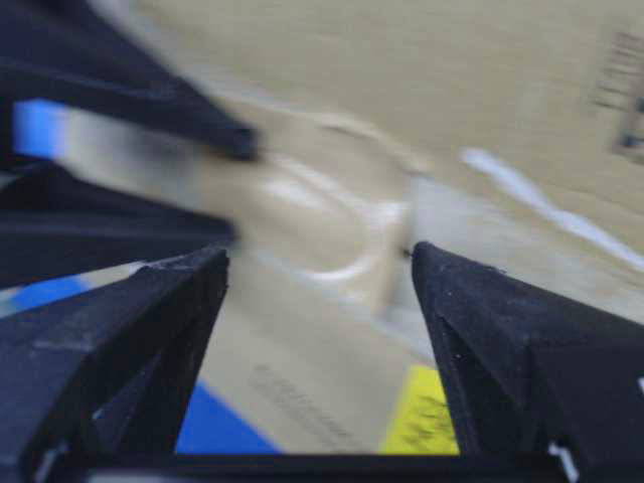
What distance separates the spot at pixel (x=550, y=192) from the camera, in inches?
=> 5.5
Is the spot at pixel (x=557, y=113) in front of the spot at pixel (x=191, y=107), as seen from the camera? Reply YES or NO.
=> YES
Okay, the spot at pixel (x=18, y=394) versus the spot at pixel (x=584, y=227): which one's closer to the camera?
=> spot at pixel (x=18, y=394)
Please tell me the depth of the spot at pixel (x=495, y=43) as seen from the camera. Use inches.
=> 5.4
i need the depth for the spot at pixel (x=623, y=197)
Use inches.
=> 5.1
